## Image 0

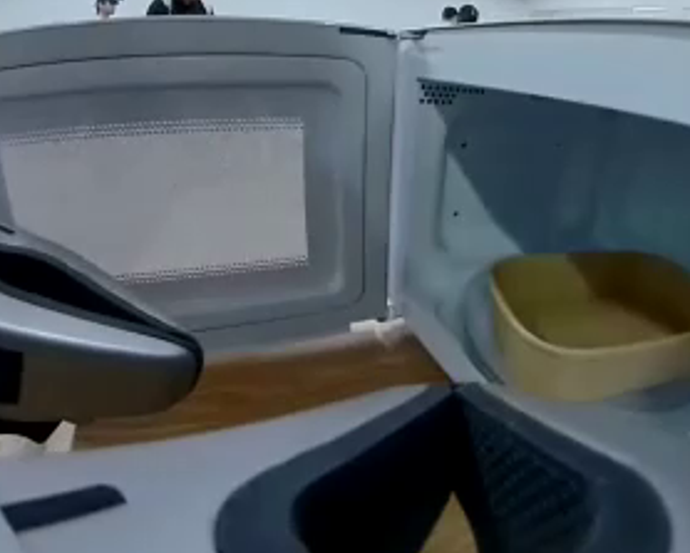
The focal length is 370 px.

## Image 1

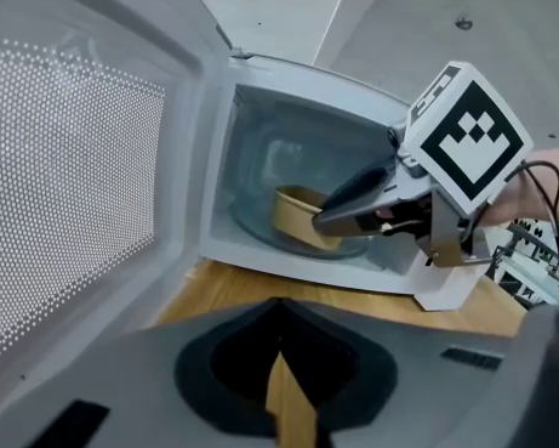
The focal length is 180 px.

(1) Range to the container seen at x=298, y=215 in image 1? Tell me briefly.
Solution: 20.8 cm or so.
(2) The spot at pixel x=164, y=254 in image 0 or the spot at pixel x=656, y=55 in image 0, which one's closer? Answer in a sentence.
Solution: It's the spot at pixel x=656, y=55 in image 0.
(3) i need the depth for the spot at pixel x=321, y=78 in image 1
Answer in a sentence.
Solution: The camera is 13.9 cm from the spot at pixel x=321, y=78 in image 1.
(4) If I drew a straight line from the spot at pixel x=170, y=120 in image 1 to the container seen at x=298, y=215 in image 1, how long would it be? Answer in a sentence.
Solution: It comes to 15.6 cm.
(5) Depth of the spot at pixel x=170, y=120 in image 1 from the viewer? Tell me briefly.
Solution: 10.0 cm, roughly.
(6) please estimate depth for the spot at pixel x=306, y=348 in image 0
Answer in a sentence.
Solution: Its depth is about 32.2 cm.
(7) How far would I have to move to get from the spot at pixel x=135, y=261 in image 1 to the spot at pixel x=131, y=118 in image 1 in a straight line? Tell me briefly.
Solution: Approximately 9.3 cm.
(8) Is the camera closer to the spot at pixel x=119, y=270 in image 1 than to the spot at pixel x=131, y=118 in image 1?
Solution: No
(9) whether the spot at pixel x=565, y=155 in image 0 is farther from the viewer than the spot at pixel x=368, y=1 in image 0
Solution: No
